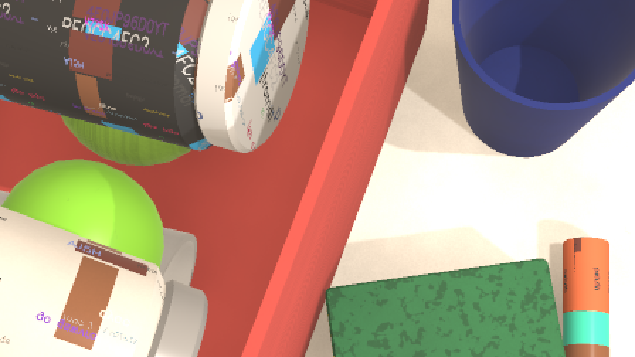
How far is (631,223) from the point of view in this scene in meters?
0.596

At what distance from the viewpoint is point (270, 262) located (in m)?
0.592

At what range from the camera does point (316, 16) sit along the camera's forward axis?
0.626m

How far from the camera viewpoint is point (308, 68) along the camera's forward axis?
619 millimetres

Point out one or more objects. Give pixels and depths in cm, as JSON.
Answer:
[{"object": "cup", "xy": [549, 31], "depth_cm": 60.1}, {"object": "sponge", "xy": [447, 349], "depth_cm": 54.6}, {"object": "battery", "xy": [587, 315], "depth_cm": 56.3}]

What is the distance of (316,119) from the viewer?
61.1 centimetres

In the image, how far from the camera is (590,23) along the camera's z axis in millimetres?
574

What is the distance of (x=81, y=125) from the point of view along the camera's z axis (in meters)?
0.553
